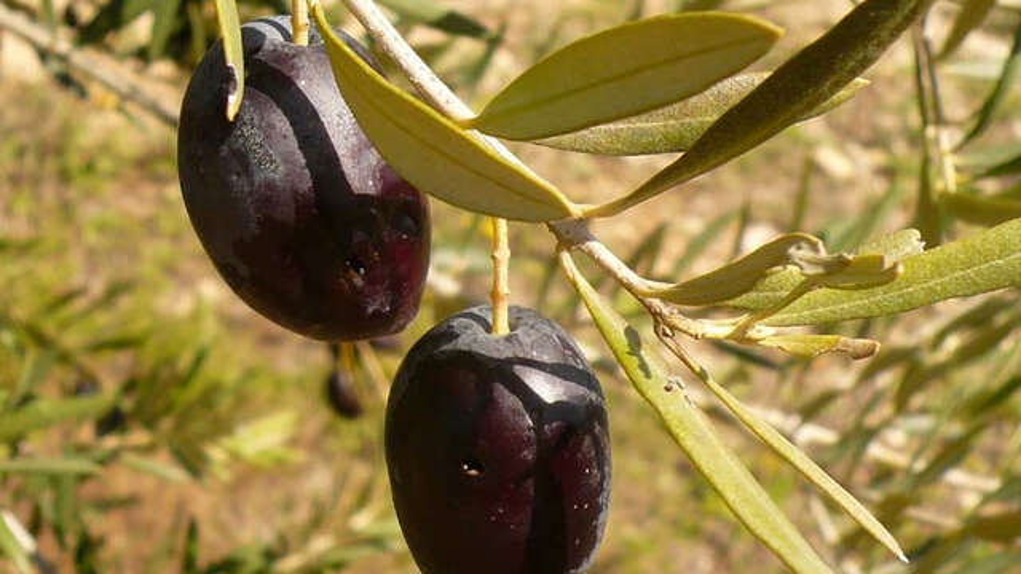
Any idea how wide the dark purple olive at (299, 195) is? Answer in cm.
1.5 centimeters wide.

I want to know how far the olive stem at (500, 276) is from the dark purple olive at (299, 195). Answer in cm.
The distance is about 2.1 centimeters.

